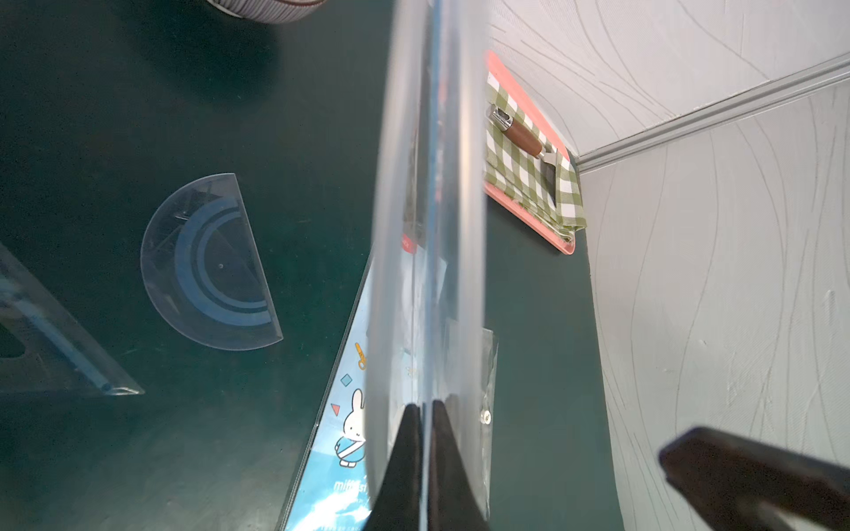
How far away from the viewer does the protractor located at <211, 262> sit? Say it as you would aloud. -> Eighteen centimetres
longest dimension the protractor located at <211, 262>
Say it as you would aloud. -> Nine centimetres
